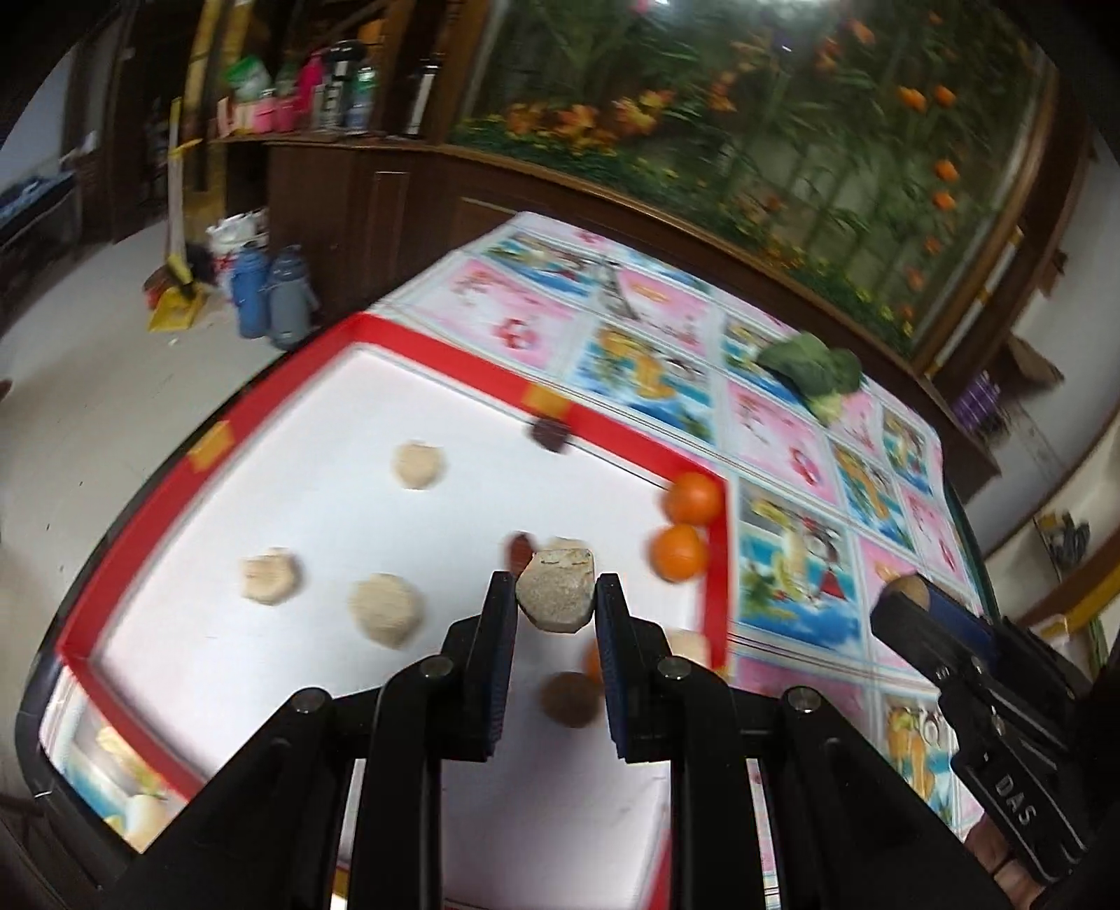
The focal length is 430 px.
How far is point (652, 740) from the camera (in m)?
0.067
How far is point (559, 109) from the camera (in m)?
0.878
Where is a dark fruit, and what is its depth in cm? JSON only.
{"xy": [550, 436], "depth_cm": 24.0}
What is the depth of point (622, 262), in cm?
48.3
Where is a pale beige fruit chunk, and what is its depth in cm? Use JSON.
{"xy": [557, 592], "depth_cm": 12.6}
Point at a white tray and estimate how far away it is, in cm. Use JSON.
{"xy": [211, 631], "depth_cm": 12.0}
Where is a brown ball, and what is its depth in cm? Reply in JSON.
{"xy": [571, 697], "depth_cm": 14.4}
